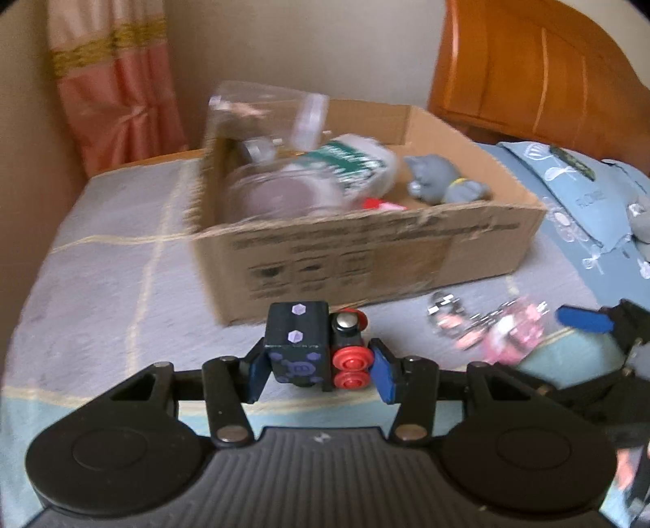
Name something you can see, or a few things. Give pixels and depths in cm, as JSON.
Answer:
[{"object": "cardboard box", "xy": [366, 252], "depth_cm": 16.5}, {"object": "bedspread", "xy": [102, 252], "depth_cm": 21.5}, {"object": "black toy train", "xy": [317, 349], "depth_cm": 11.6}]

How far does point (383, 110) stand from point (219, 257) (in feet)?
1.020

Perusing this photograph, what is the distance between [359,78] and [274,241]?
81.7 centimetres

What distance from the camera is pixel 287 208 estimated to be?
0.174 metres

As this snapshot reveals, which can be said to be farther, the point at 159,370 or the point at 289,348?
the point at 289,348

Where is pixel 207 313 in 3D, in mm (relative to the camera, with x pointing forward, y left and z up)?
(190, 75, -27)

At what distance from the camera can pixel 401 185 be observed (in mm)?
293

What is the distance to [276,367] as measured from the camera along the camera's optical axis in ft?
0.402

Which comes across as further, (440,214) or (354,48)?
(354,48)

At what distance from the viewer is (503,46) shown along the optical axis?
0.535 meters

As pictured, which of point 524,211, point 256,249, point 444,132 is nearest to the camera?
point 256,249

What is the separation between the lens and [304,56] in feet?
2.194

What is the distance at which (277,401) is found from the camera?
0.514 ft

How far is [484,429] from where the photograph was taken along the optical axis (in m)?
0.054

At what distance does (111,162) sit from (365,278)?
56.7 cm

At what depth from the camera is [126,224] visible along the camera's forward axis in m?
0.242

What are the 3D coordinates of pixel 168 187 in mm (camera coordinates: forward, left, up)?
(287, 164, 91)

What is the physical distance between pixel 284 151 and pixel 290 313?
18.2 centimetres
